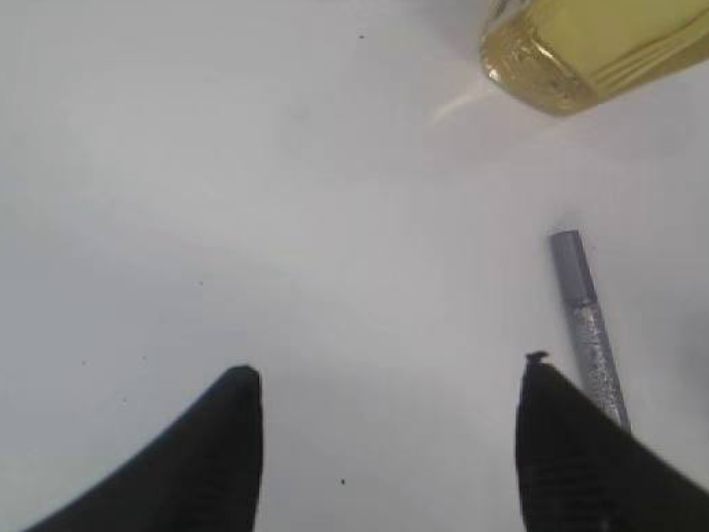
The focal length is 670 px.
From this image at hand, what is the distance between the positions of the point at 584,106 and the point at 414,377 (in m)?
0.137

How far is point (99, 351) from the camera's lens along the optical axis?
0.260 m

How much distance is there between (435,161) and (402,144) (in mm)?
16

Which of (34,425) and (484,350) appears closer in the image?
(34,425)

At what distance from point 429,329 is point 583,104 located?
116 millimetres

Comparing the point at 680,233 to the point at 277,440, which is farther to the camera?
the point at 680,233

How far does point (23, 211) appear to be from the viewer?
256mm

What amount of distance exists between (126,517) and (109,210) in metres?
0.204

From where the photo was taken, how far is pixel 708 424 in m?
0.310

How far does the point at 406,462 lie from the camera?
28.2 cm

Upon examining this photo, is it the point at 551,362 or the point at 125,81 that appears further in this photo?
the point at 551,362

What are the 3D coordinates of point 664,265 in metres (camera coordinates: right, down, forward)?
(0.143, 0.000, 0.308)

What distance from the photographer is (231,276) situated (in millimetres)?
269

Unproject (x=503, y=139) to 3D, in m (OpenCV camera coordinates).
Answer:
(0.066, -0.056, 0.293)

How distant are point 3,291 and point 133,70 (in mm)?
95

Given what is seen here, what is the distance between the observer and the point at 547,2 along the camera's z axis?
22.9 cm

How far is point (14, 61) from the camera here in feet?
0.839

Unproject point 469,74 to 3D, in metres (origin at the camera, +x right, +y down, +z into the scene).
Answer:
(0.050, -0.084, 0.290)

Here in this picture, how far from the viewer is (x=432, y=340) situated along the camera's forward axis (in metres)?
0.285

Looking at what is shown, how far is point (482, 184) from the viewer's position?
0.291 meters

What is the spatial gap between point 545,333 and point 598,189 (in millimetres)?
70
